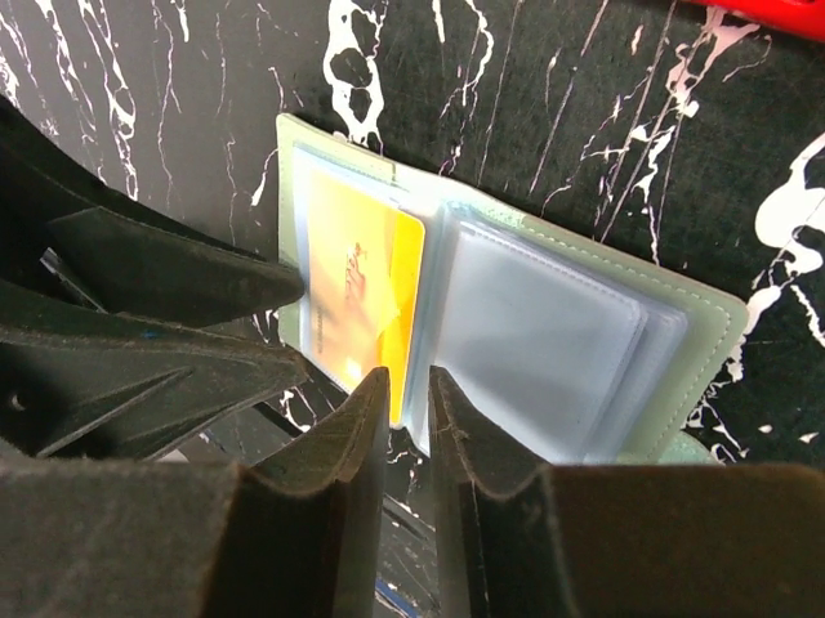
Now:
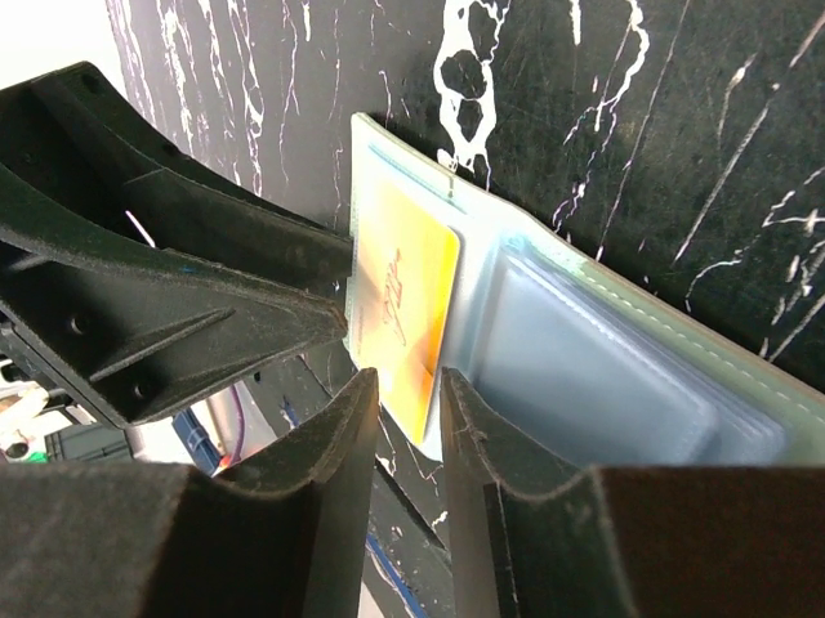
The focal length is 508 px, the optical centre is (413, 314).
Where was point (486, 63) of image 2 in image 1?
[370, 58]
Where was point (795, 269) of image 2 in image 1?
[603, 186]
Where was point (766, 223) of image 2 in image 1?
[582, 158]
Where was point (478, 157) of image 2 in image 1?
[371, 135]
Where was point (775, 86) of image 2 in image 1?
[574, 68]
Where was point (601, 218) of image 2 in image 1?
[475, 170]
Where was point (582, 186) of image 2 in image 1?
[458, 148]
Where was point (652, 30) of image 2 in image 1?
[494, 32]
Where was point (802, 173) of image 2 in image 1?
[597, 123]
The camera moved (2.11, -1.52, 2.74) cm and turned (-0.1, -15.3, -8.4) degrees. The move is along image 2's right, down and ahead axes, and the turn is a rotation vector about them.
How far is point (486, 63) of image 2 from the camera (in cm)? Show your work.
Same point in image 1: (370, 58)
Lens distortion: small
Without the rotation = (370, 58) rotated by (0.1, 15.3, 8.4) degrees = (546, 57)
Parallax in x = 546 - 486 = 60 px
Pixels from centre = 546 - 413 = 133 px
Depth = (focal length * move right - pixels from centre * move ahead) / parallax = (508 * 2.11 - 133 * 2.74) / 60 = (1071.88 - 364.42) / 60 = 707.46 / 60 = 11.8 cm
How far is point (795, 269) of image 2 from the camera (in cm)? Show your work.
Same point in image 1: (603, 186)
Lens distortion: small
Without the rotation = (603, 186) rotated by (0.1, 15.3, 8.4) degrees = (800, 209)
Parallax in y = 209 - 269 = -60 px
Pixels from centre = 209 - 314 = -105 px
Depth = (focal length * move down - pixels from centre * move ahead) / parallax = (508 * (-1.52) - (-105) * 2.74) / (-60) = (-772.16 - (-287.7)) / (-60) = -484.46 / (-60) = 8.1 cm
